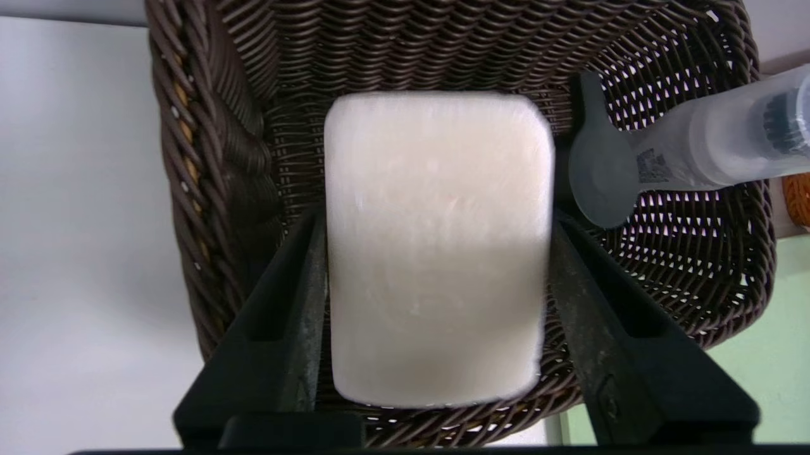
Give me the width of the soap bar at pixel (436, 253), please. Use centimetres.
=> 7.9 centimetres.
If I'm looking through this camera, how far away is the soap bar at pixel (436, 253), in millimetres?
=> 141 millimetres.
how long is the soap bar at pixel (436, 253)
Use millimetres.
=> 112 millimetres.
